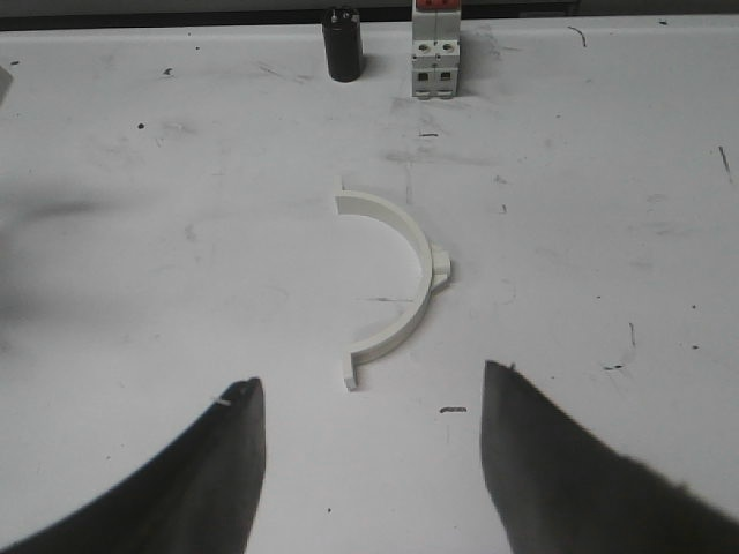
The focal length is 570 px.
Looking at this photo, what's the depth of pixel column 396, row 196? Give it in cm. 41.2
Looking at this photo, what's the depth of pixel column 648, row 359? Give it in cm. 33.6
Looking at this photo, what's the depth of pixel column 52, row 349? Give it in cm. 37.1
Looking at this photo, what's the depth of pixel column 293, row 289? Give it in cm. 38.0
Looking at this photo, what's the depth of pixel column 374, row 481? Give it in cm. 31.4
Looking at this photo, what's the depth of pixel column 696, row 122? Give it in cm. 42.4
